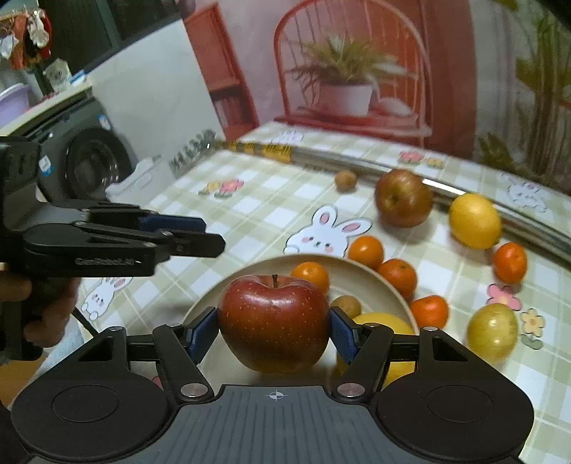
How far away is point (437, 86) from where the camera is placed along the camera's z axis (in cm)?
42.2

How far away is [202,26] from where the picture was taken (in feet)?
1.997

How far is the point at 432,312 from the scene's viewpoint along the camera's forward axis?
0.166 metres

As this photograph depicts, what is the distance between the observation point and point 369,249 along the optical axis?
22.7cm

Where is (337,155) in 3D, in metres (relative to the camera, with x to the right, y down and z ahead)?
(0.092, -0.140, 0.372)

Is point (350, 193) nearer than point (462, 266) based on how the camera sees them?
No

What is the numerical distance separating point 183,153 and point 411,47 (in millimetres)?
623

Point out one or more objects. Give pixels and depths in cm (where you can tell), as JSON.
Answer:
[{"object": "round plate", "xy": [388, 285], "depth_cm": 19.7}, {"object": "red apple", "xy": [274, 323], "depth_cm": 10.9}, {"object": "big yellow fruit", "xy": [380, 321]}, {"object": "small brown fruit", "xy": [347, 306]}]

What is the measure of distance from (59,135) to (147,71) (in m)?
0.554

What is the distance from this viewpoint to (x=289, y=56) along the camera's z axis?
576 mm

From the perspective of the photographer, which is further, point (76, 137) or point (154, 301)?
point (76, 137)

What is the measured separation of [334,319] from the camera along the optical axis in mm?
119

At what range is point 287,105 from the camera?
70.5cm

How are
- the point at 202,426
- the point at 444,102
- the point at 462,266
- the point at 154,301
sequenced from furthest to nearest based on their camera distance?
1. the point at 444,102
2. the point at 154,301
3. the point at 462,266
4. the point at 202,426

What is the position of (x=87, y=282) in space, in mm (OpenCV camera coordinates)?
(-308, 53, 359)

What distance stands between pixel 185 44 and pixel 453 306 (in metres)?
1.355

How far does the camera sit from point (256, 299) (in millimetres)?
115

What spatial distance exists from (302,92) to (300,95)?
0.042 feet
